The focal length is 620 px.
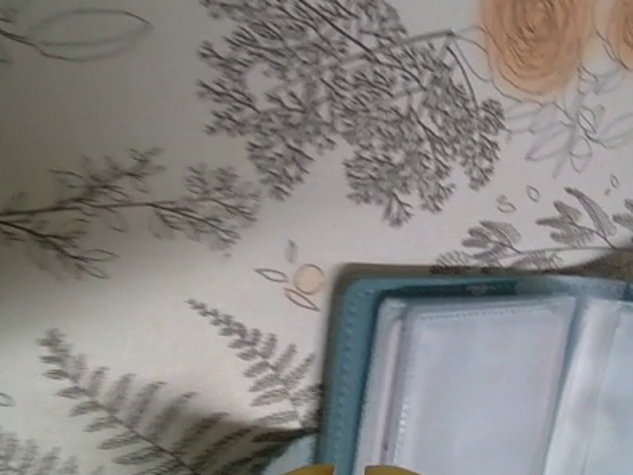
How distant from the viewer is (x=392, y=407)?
0.156 metres

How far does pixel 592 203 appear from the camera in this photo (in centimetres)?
18.6

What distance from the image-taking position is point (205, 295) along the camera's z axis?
13.5 cm

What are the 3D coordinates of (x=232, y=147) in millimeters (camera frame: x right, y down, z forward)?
(-17, -18, 131)

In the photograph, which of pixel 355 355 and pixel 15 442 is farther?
pixel 355 355

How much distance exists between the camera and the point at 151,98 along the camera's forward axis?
12.1 centimetres

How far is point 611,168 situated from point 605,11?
45 mm

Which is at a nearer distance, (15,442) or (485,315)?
(15,442)

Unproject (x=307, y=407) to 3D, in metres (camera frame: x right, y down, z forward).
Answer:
(-0.002, 0.042, 0.154)

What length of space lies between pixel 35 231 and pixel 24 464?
1.88 inches

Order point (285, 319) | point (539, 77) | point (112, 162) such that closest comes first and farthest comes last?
point (112, 162)
point (285, 319)
point (539, 77)

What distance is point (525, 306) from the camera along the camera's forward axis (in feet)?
0.541

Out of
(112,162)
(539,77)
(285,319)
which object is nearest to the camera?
(112,162)

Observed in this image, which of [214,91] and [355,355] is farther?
[355,355]

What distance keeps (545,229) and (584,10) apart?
6.1 centimetres

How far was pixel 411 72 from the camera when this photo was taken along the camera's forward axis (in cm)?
14.7

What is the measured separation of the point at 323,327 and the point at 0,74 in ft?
0.281

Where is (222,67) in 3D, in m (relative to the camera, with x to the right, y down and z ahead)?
(-0.019, -0.034, 0.127)

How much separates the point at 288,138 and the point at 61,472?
0.277ft

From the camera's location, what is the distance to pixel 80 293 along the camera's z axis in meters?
0.123

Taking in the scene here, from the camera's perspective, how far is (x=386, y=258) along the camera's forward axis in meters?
0.155

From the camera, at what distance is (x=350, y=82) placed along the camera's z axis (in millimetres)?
140

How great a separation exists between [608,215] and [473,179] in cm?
5.8
